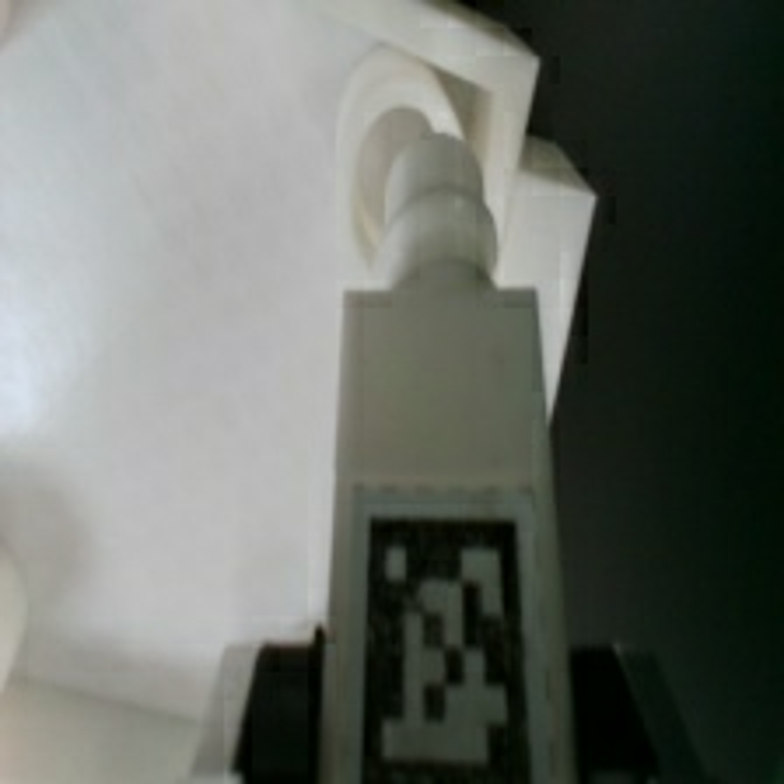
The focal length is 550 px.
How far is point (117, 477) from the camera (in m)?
0.175
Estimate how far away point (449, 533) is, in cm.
7.2
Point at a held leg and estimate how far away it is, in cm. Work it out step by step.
Pixel: (442, 456)
Opposite edges: (337, 458), (547, 458)
Size in pixels = 547 − 337 = 210 px
Real size ≈ 2.8 cm
Distance = focal length × real size / size in pixels = 550 × 2.8 / 210 = 7.3 cm
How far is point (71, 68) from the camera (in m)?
0.144
